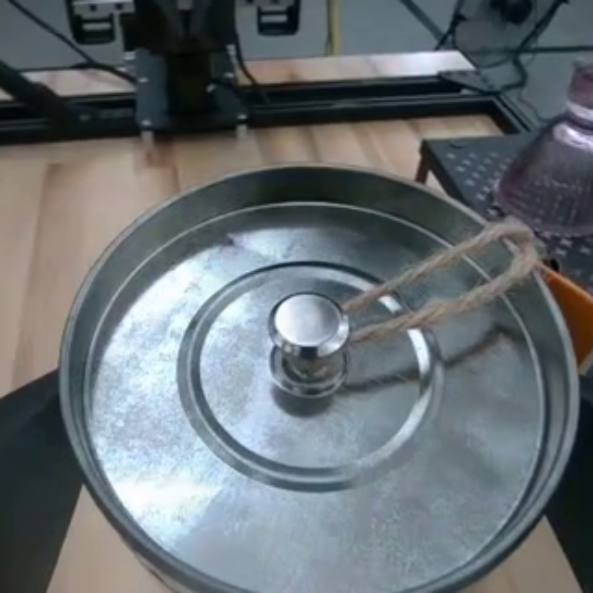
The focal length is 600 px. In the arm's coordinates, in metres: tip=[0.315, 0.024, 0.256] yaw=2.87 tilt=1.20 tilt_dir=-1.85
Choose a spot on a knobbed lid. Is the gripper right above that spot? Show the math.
Knobbed lid: pixel (323, 469)
Where the gripper would land: (304, 384)
Offset right in the image ≈ 0.001 m
Offset up in the image ≈ -0.022 m
Image right, in the arm's axes = (cos(yaw), sin(yaw)) = (cos(2.87), sin(2.87)) = (-0.963, 0.268)
Image up, in the arm's axes = (-sin(yaw), cos(yaw)) = (-0.268, -0.963)
Move = offset right × image right + offset up × image up = 0.001 × (-0.963, 0.268) + (-0.022) × (-0.268, -0.963) = (0.005, 0.021) m
Target = tip + move = (0.315, 0.024) + (0.005, 0.021) = (0.320, 0.045) m
Distance to move = √(0.005² + 0.021²) = 0.022 m
Lined up (within 0.02 m)? 0.022 ≥ 0.02, so no
